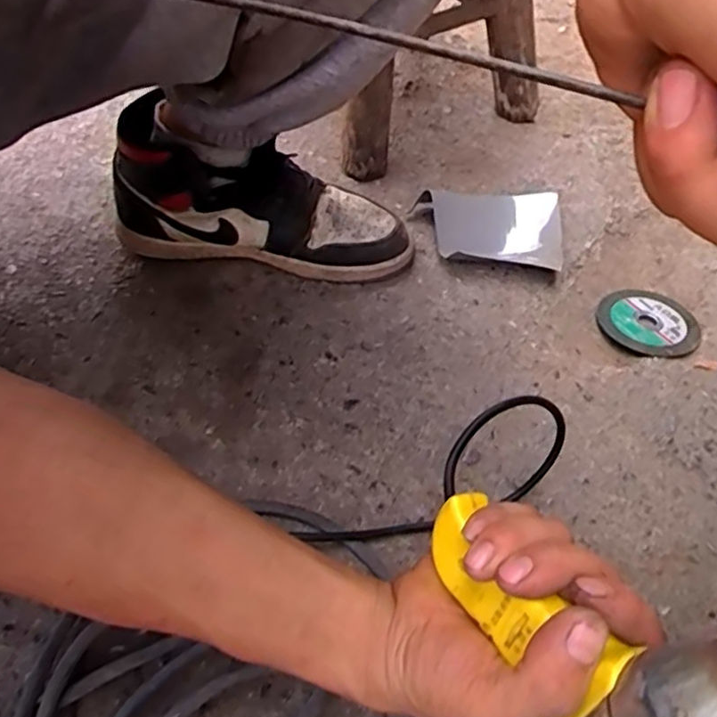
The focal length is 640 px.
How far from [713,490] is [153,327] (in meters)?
0.458

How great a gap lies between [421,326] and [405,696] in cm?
32.6

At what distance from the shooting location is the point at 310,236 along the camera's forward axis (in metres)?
0.547

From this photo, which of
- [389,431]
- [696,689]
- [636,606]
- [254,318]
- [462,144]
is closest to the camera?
[696,689]

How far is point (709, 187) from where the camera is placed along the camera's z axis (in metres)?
0.161

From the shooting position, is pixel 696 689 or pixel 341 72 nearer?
pixel 696 689

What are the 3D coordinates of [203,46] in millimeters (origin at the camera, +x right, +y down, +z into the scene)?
(-85, -170, 349)

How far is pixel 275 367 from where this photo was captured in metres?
0.520

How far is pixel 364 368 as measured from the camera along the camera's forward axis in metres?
0.520

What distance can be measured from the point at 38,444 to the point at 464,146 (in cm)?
57.4

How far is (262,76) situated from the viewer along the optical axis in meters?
0.390

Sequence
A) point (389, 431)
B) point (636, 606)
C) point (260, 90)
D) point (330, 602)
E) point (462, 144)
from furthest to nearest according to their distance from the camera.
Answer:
point (462, 144) > point (389, 431) > point (260, 90) > point (330, 602) > point (636, 606)

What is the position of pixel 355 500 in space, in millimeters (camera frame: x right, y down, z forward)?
(-2, 100, 453)

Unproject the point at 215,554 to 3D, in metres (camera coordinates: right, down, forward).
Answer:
(-0.063, 0.085, 0.279)

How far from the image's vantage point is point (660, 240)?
2.113 ft

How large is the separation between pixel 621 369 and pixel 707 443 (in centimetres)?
8.6

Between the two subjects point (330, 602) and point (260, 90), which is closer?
point (330, 602)

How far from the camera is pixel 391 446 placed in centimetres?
47.9

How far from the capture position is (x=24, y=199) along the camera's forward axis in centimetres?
64.9

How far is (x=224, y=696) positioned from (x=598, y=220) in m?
0.534

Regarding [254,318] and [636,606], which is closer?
[636,606]

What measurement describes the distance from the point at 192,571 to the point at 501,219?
1.446ft

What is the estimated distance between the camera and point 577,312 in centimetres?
57.6
